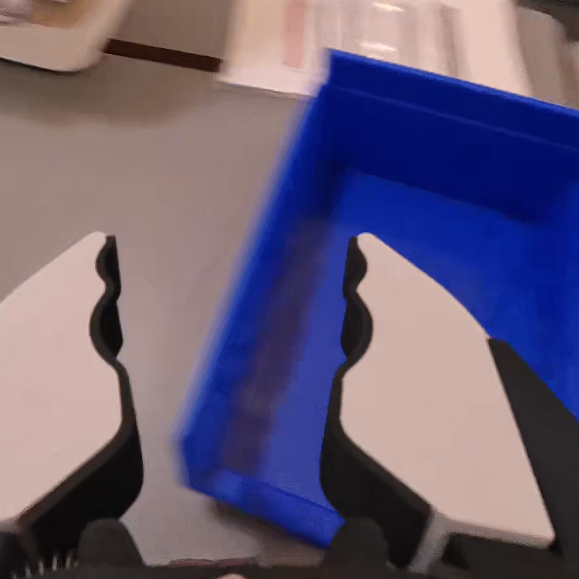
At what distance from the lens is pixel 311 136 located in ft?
1.159

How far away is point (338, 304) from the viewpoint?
1.225 ft

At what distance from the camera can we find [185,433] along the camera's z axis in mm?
231

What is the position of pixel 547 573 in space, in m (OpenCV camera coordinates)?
(0.029, 0.032, 0.062)

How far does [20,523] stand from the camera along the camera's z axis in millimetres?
59

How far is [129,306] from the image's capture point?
352 mm

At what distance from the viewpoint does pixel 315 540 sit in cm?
26.4

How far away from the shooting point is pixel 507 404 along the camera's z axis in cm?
8.3

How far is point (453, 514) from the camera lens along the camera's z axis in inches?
2.63

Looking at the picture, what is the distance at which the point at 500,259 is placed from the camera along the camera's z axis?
0.406 metres
